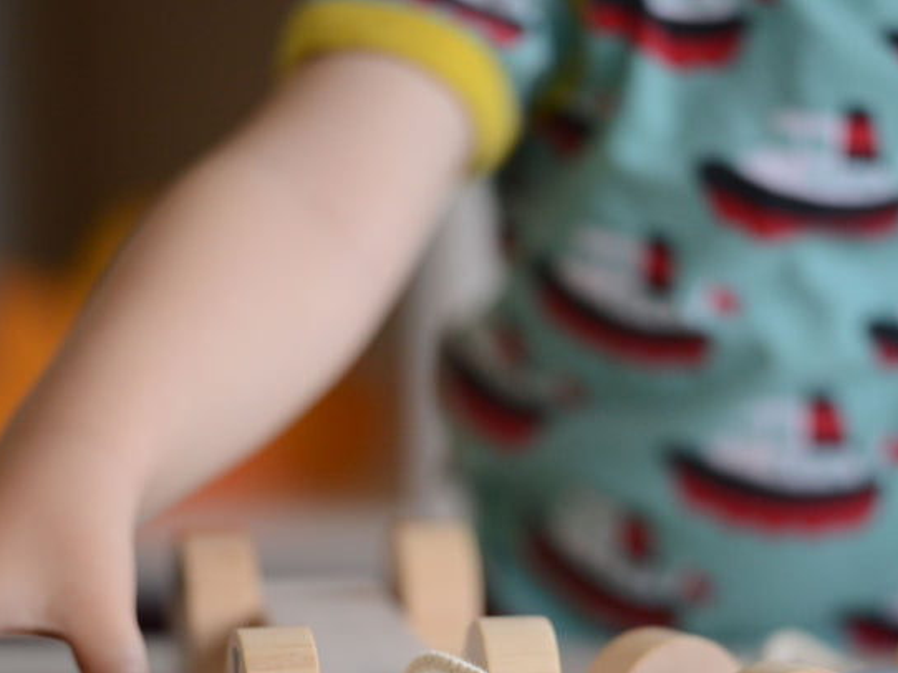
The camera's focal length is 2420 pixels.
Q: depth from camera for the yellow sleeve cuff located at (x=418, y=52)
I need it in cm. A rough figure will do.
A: 82 cm
